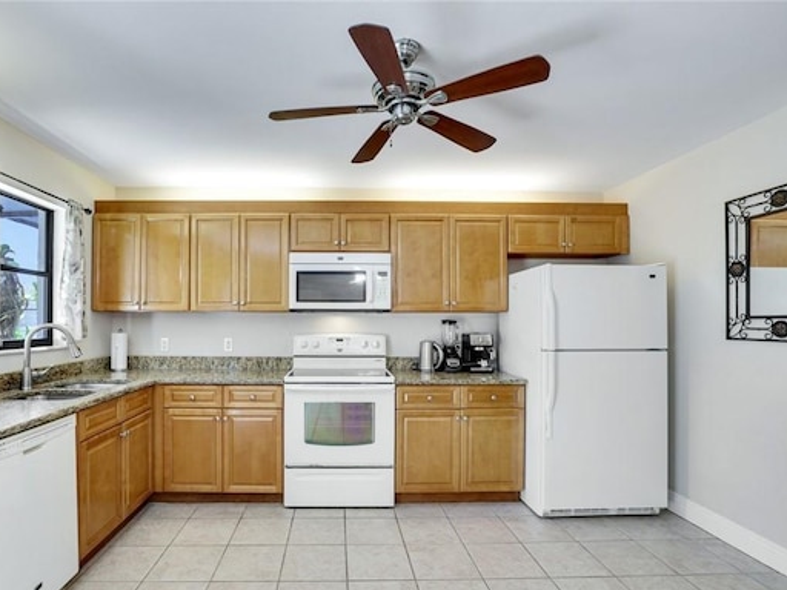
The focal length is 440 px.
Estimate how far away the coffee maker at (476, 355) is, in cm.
360.0
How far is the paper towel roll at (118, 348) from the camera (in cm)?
363.1
